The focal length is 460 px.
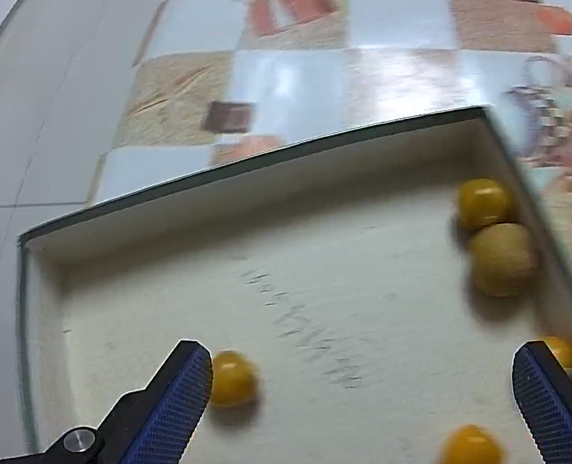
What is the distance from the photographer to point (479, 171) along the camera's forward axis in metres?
0.187

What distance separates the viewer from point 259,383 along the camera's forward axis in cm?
16.9

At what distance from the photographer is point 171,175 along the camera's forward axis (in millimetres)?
221

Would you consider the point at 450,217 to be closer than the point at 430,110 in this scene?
Yes

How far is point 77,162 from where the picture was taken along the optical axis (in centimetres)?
101.5

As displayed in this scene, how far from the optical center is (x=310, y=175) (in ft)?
0.615

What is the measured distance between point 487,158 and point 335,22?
132 mm

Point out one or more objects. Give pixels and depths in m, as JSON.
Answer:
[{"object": "brownish kiwi-like fruit", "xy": [503, 259], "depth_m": 0.153}, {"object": "dark yellow fruit", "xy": [483, 202], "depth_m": 0.166}, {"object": "shallow pale tray", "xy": [240, 180], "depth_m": 0.180}]

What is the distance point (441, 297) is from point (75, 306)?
0.161 meters

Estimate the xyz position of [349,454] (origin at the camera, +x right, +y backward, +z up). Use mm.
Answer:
(21, -152, -81)

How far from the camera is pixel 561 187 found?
0.605ft

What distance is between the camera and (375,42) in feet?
0.789

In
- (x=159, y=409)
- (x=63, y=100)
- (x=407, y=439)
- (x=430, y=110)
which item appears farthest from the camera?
(x=63, y=100)

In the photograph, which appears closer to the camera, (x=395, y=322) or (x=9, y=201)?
(x=395, y=322)

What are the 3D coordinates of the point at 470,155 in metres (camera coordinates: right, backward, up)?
(0.081, -0.191, 0.034)

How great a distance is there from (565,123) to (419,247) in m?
0.108

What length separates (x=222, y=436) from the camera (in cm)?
16.3

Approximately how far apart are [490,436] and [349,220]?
0.337ft
